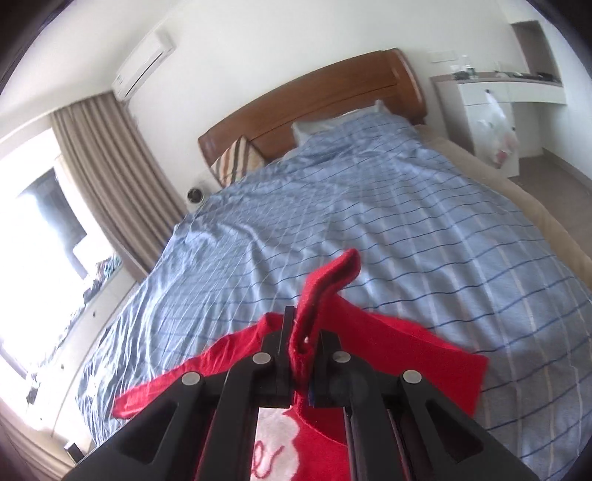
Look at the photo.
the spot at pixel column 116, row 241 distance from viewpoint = 155 cm
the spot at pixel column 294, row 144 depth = 156 cm
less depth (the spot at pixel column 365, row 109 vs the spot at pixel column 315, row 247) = the spot at pixel column 315, row 247
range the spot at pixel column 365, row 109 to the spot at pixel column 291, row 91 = 55 cm
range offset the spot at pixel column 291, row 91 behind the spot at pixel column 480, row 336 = 113 cm
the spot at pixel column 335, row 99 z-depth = 131 cm
